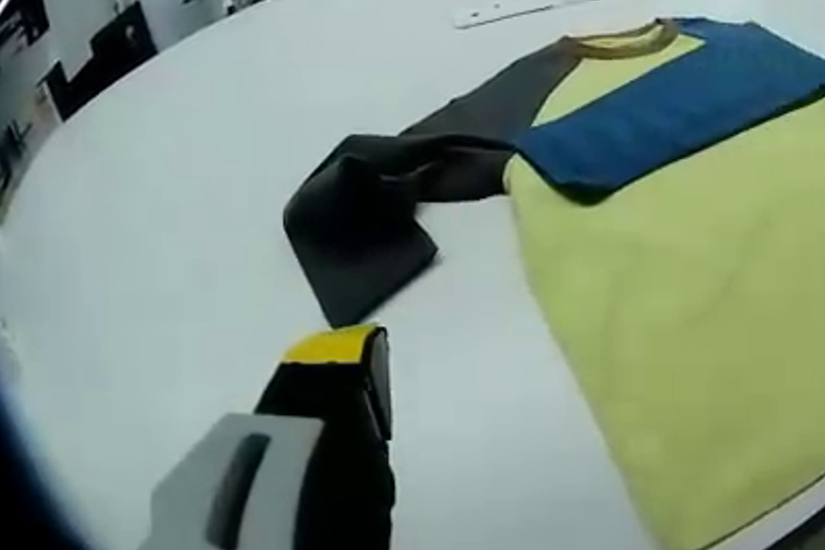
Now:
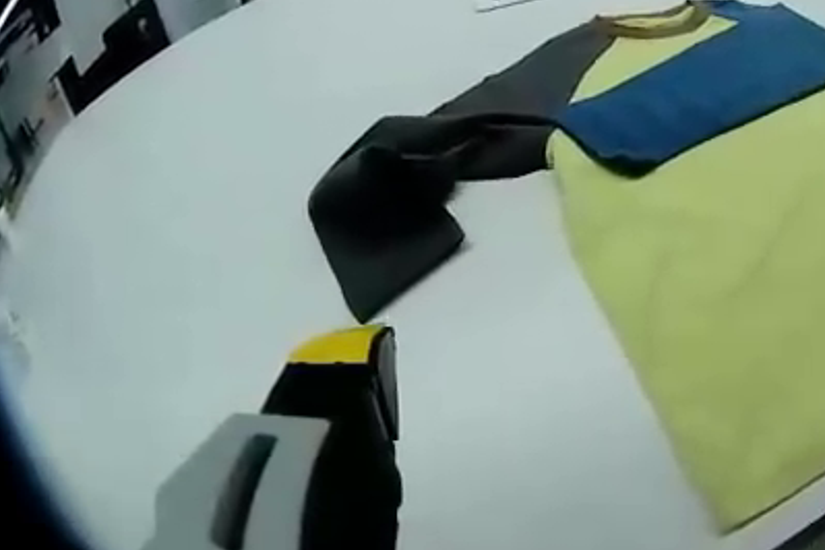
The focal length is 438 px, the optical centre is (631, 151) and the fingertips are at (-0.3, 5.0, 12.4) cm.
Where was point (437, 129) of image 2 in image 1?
[403, 149]
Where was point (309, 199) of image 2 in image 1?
[285, 210]
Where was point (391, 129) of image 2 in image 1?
[359, 147]
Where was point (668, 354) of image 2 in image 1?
[627, 379]
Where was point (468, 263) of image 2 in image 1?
[440, 278]
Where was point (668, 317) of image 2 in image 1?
[628, 342]
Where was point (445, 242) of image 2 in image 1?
[419, 255]
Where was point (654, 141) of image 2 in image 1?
[610, 167]
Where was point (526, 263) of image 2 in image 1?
[488, 283]
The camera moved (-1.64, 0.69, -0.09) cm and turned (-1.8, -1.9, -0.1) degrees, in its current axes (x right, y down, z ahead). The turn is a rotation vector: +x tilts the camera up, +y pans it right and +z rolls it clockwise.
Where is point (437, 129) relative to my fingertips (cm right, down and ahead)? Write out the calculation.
Match in image 1: (403, 149)
Lens distortion: too large to triangulate
Depth by eye ≈ 29.8 cm
Right of the camera ≈ -14.2 cm
Down from the camera ≈ -1.6 cm
From the fingertips = (right, down, depth) - fingertips = (-14.2, -1.6, 29.8) - (-0.3, 5.0, 12.4) = (-13.9, -6.6, 17.4) cm
Is that point where the fingertips would close? no
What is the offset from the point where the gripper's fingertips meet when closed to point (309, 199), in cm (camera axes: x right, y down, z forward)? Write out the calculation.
Match in image 1: (285, 210)
Lens distortion: too large to triangulate
Depth by eye ≈ 24.8 cm
Right of the camera ≈ -22.9 cm
Down from the camera ≈ 3.4 cm
From the fingertips = (right, down, depth) - fingertips = (-22.9, 3.4, 24.8) - (-0.3, 5.0, 12.4) = (-22.6, -1.6, 12.4) cm
Is that point where the fingertips would close? no
